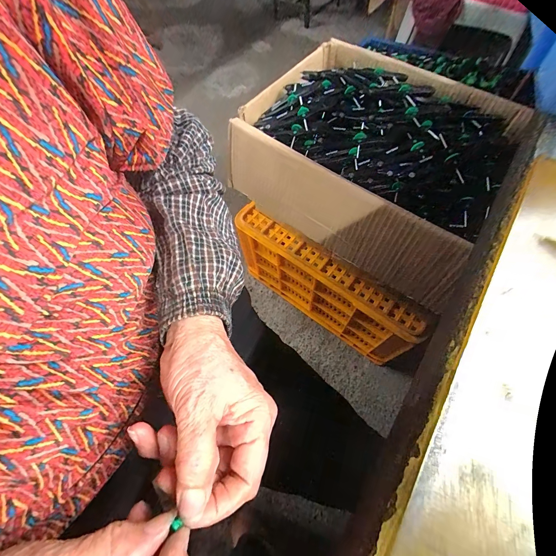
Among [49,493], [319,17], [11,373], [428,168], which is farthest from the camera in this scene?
[319,17]

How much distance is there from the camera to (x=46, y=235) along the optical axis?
5.81 inches

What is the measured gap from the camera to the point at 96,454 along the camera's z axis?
0.206m

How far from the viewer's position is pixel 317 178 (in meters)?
0.379

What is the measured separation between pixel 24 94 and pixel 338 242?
1.209ft

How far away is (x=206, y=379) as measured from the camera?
0.169 meters

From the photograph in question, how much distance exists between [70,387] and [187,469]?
8.8cm

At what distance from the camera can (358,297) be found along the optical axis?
1.822 feet

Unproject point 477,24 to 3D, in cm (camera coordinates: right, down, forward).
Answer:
(58.3, -74.2, 81.7)

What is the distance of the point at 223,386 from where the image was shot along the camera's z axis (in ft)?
0.570

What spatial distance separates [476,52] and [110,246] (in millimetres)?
947

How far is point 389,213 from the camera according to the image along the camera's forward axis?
346 millimetres

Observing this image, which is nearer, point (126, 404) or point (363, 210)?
point (126, 404)

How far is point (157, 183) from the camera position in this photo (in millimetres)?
259

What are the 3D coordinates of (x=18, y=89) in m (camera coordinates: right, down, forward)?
(-0.113, -0.082, 0.121)

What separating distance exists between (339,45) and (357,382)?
29.36 inches

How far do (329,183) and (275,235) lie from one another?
0.261 m

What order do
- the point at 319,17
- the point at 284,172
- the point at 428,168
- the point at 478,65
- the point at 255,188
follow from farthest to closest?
the point at 319,17
the point at 478,65
the point at 255,188
the point at 284,172
the point at 428,168

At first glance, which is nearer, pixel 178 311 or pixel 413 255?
pixel 178 311

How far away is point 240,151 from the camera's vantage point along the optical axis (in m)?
0.461

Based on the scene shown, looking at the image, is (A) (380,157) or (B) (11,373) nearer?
(B) (11,373)

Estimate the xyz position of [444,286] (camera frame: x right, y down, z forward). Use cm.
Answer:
(21.8, 1.1, 36.7)

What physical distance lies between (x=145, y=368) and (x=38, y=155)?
165 millimetres
